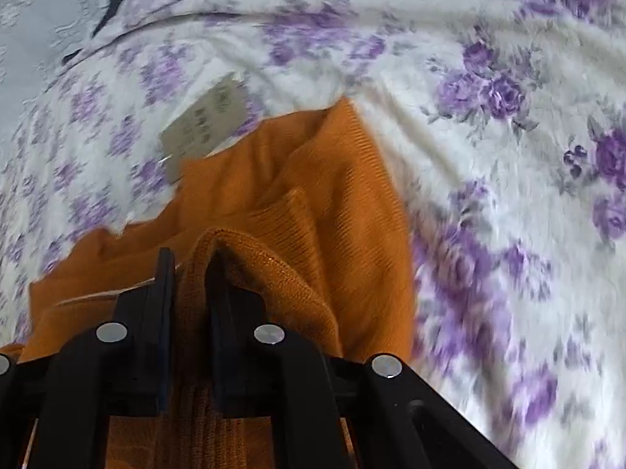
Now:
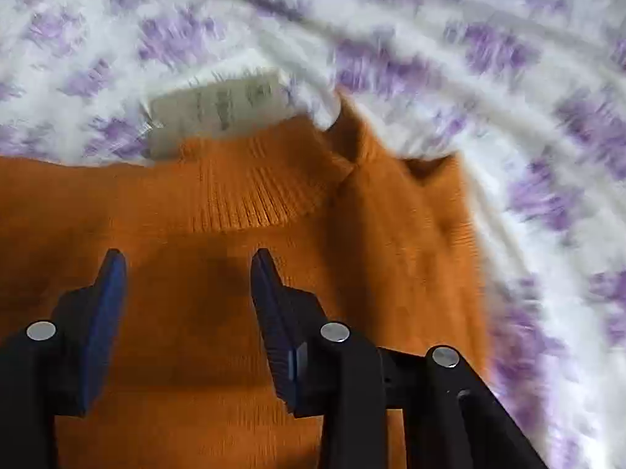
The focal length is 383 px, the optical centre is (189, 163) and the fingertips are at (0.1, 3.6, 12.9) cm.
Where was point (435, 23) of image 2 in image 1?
out of view
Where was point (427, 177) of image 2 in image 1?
[321, 128]
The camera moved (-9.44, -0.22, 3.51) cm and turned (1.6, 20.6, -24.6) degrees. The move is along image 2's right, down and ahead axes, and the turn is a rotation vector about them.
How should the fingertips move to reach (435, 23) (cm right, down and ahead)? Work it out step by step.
Same point in image 1: out of view, so can't triangulate
Estimated depth: about 19.1 cm
Right of the camera: about 15.3 cm
Down from the camera: about -8.7 cm
From the fingertips = (right, down, depth) - fingertips = (15.3, -8.7, 19.1) - (0.1, 3.6, 12.9) = (15.2, -12.3, 6.2) cm
Is that point where the fingertips would close? no
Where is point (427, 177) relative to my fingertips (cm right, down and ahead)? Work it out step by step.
Same point in image 1: (321, 128)
Lens distortion: too large to triangulate
Estimated depth: about 13.0 cm
Right of the camera: about 9.4 cm
Down from the camera: about 0.6 cm
From the fingertips = (right, down, depth) - fingertips = (9.4, 0.6, 13.0) - (0.1, 3.6, 12.9) = (9.3, -3.0, 0.1) cm
Is that point where the fingertips would close? no
